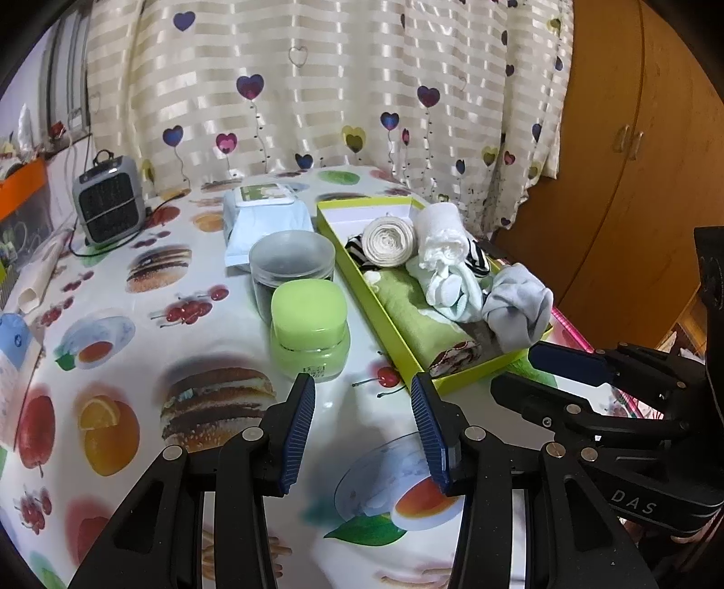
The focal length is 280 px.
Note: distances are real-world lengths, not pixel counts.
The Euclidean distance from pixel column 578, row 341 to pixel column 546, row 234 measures 762 millimetres.
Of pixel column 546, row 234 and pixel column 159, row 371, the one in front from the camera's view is pixel column 159, row 371.
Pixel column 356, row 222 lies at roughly 380 millimetres from the camera.
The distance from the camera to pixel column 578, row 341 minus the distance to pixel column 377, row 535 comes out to 133 millimetres.
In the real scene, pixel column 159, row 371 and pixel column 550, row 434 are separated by 326 millimetres, point to point.
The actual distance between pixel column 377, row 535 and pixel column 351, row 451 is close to 59 millimetres.
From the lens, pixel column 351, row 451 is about 163 millimetres away.
